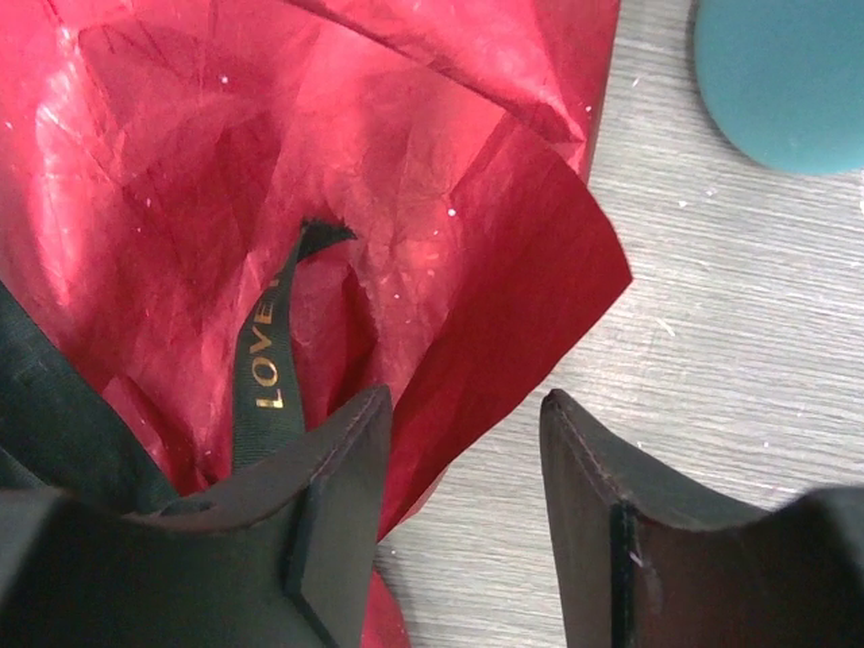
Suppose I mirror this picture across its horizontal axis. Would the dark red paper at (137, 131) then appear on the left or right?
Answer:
Left.
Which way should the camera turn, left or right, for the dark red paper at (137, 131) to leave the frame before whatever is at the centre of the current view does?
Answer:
Right.
